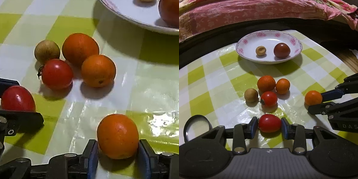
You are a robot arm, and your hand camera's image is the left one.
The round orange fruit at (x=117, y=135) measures 1.1 in across.
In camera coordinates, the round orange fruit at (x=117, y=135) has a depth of 5.4 in.
